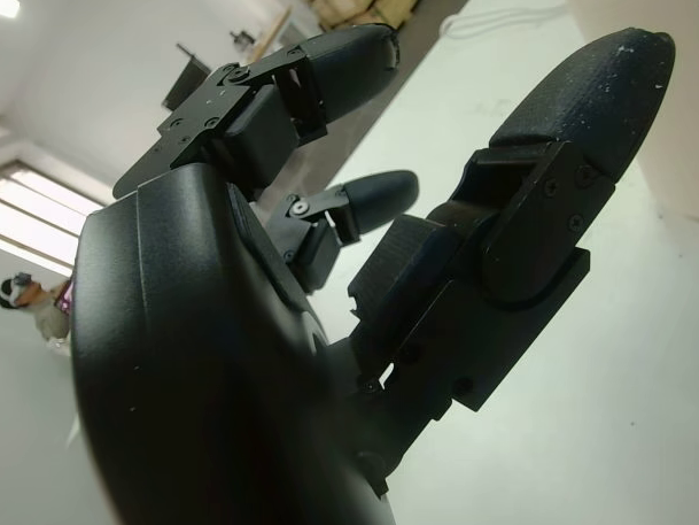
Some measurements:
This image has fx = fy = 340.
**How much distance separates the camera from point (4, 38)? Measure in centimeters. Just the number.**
98.6

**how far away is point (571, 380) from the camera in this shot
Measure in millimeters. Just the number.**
112

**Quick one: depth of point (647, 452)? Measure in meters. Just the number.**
0.093

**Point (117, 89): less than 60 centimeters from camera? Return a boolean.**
false

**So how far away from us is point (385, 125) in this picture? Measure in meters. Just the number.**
0.246

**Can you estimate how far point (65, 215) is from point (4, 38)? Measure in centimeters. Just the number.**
64.1

